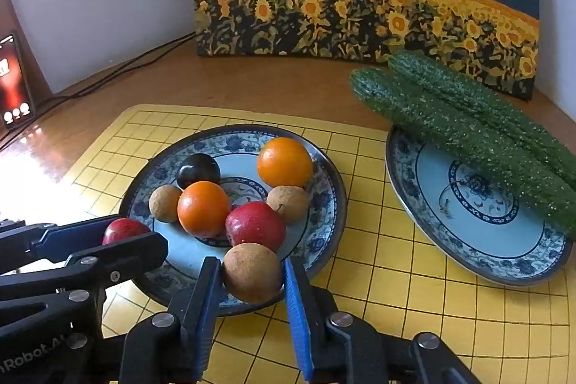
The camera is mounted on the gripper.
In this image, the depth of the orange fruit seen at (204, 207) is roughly 6.2 inches.
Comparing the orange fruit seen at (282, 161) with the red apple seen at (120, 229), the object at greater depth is the orange fruit.
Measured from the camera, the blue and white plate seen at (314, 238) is 6.3 inches away.
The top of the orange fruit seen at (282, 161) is 1.6 inches above the table.
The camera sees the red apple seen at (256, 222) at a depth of 5.7 inches.
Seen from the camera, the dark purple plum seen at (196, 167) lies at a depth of 7.3 inches.
